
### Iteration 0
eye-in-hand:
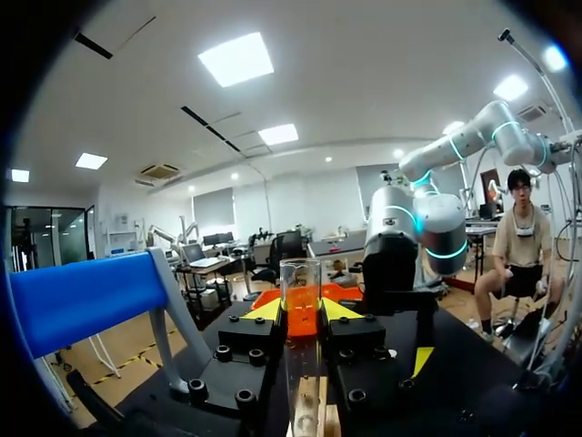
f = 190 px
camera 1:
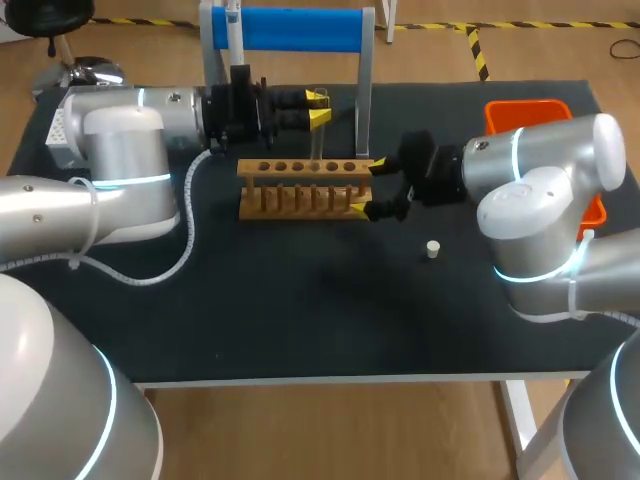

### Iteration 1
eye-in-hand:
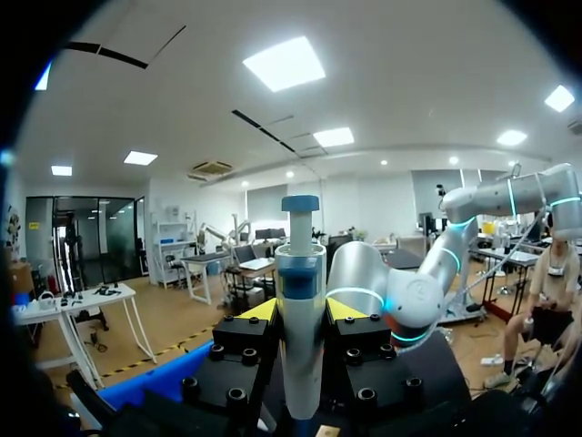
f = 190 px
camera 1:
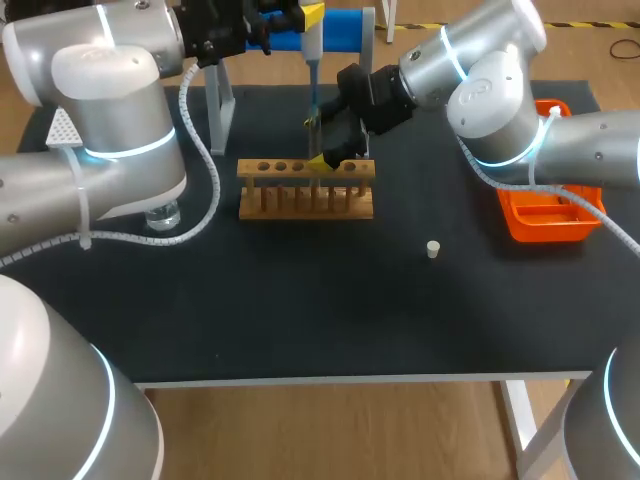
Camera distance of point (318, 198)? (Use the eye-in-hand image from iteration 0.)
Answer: 5.18 meters.
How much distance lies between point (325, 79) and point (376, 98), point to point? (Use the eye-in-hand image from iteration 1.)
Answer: 0.70 meters.
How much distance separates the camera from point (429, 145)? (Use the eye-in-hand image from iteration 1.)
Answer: 2.88 meters.
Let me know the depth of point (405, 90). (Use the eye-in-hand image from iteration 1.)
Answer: 1.51 meters.
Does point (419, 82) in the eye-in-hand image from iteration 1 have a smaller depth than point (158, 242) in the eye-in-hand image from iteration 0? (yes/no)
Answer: Yes.
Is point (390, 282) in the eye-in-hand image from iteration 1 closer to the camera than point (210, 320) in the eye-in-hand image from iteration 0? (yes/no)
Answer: Yes.
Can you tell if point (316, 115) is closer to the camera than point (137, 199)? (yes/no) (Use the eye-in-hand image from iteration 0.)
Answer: Yes.
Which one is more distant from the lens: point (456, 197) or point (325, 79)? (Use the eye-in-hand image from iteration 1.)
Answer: Point (325, 79).
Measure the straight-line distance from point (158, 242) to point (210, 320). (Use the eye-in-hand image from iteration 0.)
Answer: 3.11 meters.
